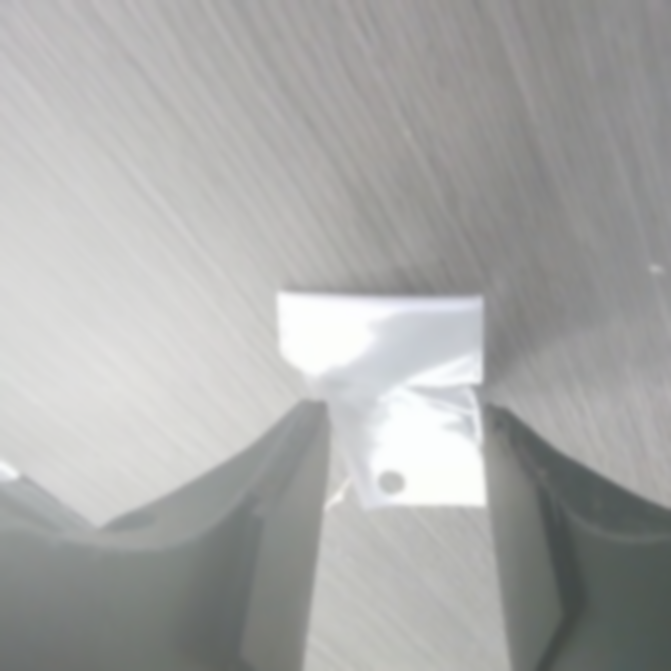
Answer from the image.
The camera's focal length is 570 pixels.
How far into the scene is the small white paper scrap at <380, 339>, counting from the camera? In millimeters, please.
Approx. 146 mm
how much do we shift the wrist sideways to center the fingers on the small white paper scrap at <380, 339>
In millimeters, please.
Left 6 mm
